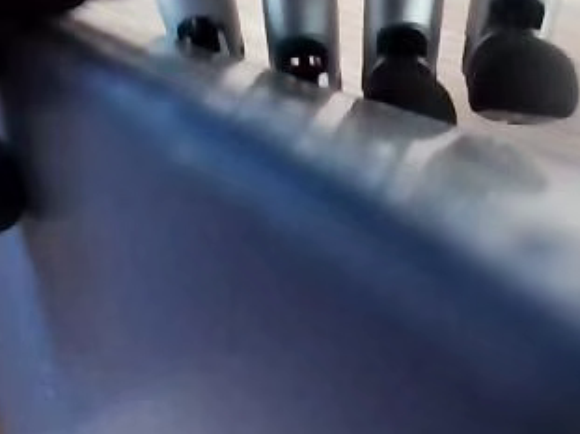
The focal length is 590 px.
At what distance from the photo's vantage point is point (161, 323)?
8.0 cm

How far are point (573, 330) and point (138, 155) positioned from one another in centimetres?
4.8

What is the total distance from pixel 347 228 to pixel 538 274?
0.047ft

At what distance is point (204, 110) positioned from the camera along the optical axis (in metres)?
0.061

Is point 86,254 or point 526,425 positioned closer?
point 526,425

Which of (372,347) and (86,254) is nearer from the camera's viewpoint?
(372,347)

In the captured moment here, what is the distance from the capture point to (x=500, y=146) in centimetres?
5.5

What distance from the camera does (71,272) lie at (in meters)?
0.102

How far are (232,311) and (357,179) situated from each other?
0.022m

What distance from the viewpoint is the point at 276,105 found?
0.203 feet

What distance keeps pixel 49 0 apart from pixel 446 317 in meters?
0.058

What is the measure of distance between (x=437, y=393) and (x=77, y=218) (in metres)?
0.061

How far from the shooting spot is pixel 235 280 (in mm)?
61

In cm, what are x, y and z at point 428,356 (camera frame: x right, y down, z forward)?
(1.1, 1.1, 4.8)

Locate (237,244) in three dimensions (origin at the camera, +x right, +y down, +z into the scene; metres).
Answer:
(-0.005, 0.003, 0.059)

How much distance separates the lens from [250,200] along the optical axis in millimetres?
55

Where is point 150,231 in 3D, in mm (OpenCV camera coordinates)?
(-17, 2, 73)

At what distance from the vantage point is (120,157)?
0.072 metres

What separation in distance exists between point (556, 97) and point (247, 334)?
0.079 metres

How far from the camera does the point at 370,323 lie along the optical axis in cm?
4.9

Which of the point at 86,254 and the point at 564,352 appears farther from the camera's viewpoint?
the point at 86,254
